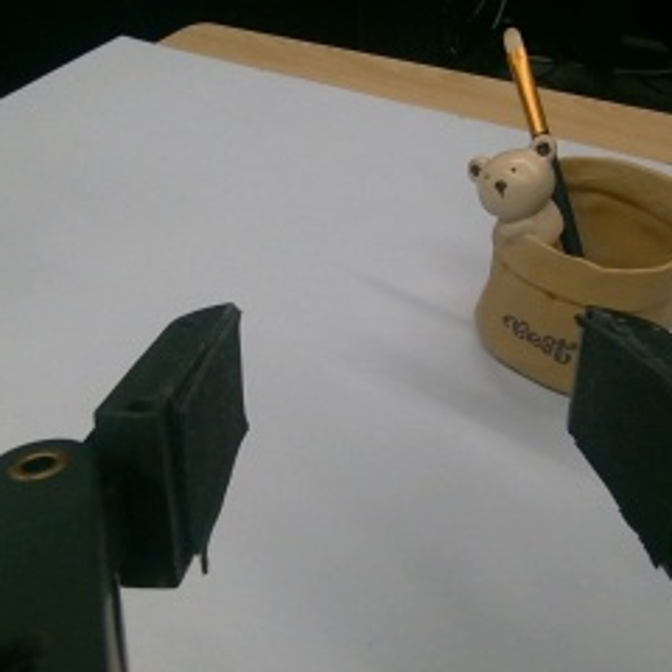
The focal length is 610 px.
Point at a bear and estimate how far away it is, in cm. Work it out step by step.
Position in the image: (511, 175)
Opposite edges: (511, 149), (518, 235)
Apparent size = √((518 - 511)² + (235 - 149)²) = 86 px
True size ≈ 3.1 cm
Depth = focal length · true size / apparent size = 610 · 3.1 / 86 = 22.0 cm
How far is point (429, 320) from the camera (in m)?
0.311
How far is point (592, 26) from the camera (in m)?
1.687
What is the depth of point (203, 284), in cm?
35.1
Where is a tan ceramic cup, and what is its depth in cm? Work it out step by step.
Position in the image: (642, 217)
Opposite edges: (537, 378), (641, 170)
Apparent size = √((641 - 537)² + (378 - 170)²) = 233 px
True size ≈ 9.5 cm
Depth = focal length · true size / apparent size = 610 · 9.5 / 233 = 24.9 cm
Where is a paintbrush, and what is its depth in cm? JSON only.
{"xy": [516, 49], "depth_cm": 24.5}
